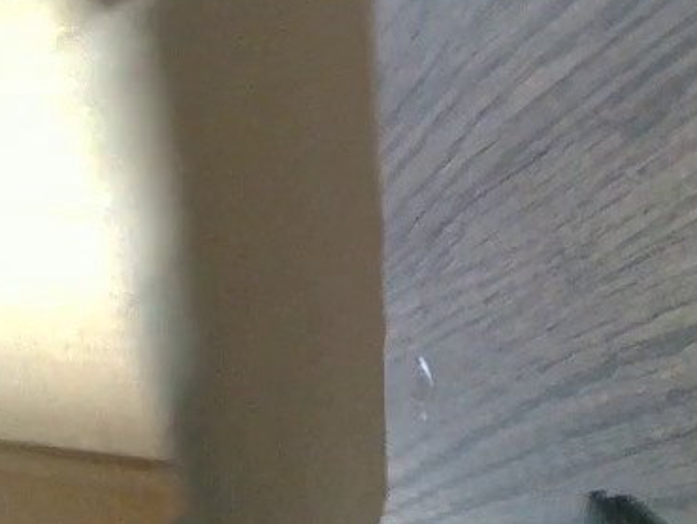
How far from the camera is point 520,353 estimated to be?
22.6 cm

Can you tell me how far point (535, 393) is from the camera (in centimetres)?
22.2

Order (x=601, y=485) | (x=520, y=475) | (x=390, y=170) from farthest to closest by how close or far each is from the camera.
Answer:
(x=390, y=170)
(x=520, y=475)
(x=601, y=485)

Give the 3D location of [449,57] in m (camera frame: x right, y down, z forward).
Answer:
(0.034, -0.068, 0.243)

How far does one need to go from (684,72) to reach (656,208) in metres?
0.033

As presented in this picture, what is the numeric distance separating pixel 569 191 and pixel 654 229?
30 millimetres

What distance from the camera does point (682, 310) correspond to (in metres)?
0.176

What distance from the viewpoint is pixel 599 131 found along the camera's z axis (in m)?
0.193

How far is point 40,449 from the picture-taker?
0.153m

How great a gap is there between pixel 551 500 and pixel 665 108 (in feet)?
0.397

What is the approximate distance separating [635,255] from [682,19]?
59 mm

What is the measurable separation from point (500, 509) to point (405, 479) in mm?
53

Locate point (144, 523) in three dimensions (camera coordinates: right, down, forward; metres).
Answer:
(-0.037, 0.048, 0.137)

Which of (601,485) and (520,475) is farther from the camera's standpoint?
(520,475)

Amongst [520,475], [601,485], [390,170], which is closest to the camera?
[601,485]

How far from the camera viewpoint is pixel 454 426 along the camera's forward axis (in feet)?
0.845

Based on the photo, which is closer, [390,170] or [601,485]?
[601,485]

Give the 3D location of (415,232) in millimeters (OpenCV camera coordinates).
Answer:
(25, -11, 268)

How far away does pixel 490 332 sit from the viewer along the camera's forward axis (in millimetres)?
237

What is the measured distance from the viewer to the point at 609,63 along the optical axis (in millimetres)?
189

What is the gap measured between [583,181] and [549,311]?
40 millimetres

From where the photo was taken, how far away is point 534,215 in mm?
217
